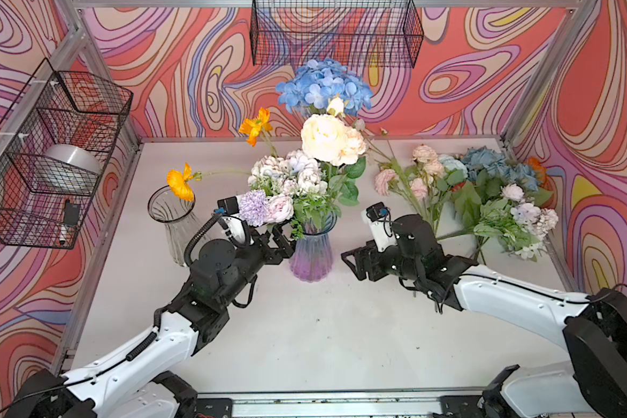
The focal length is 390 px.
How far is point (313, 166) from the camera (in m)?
0.740
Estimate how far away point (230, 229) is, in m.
0.695
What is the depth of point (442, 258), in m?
0.698
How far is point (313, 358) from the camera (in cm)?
82.3
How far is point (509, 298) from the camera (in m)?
0.543
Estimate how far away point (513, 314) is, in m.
0.544
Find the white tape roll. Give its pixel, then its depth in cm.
(71, 154), 75.6 cm
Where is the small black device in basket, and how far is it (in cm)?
(73, 210), 74.6 cm
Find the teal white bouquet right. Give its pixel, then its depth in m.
(498, 198), 0.980 m
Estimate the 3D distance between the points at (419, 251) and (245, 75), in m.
0.701
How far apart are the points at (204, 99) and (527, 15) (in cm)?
90.0
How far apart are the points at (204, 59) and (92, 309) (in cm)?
68.1
